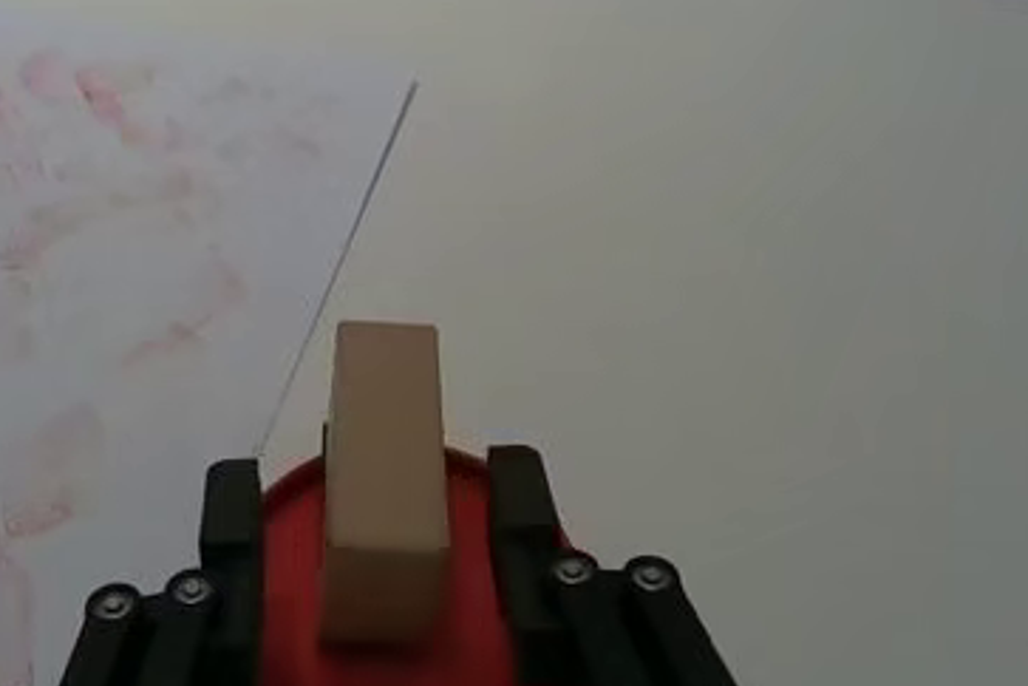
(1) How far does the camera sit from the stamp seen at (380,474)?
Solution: 16.2 cm
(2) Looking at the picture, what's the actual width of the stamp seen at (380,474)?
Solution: 1.7 cm
